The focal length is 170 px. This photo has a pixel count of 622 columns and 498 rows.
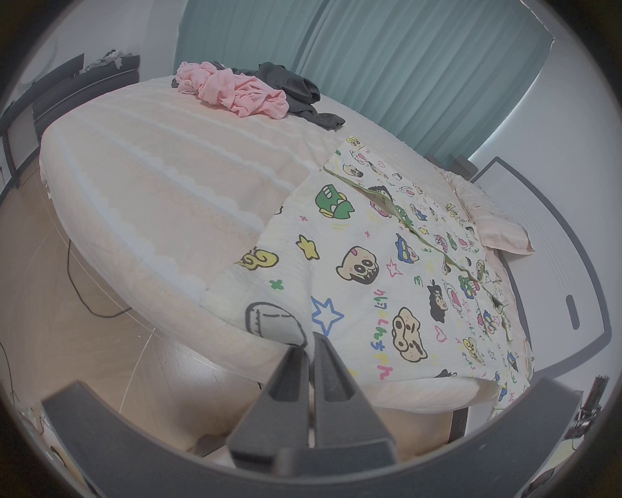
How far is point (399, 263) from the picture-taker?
181 millimetres

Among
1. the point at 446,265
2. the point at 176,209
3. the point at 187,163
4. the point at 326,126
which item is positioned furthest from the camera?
the point at 326,126

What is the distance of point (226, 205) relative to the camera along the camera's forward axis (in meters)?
0.149

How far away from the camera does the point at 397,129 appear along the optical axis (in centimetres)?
119.1

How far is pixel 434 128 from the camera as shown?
1.082 metres

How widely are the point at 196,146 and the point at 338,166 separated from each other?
21.1 centimetres

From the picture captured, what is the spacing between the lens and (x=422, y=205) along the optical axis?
0.327 m

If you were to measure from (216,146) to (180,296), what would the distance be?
20.4cm

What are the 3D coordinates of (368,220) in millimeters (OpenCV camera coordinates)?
(69, -34, 195)

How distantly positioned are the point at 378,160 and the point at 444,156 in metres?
1.621

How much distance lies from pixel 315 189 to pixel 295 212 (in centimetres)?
4.8

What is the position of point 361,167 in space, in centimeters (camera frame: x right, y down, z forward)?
(9.5, -15.2, 28.5)

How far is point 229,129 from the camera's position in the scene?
0.758ft

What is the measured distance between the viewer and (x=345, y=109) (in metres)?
0.816

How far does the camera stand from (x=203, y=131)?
8.04 inches

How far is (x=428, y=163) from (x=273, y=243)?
1314 millimetres

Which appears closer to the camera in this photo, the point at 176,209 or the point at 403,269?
the point at 176,209

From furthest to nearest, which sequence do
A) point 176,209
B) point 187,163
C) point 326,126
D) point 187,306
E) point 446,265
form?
point 326,126, point 446,265, point 187,163, point 176,209, point 187,306

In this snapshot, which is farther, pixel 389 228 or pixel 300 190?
pixel 389 228

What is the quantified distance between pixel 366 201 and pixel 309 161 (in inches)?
4.49

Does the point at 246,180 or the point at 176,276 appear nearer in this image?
the point at 176,276

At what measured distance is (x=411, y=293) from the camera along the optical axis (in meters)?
0.165

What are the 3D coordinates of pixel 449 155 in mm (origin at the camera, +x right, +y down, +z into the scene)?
(1369, -922, 1217)
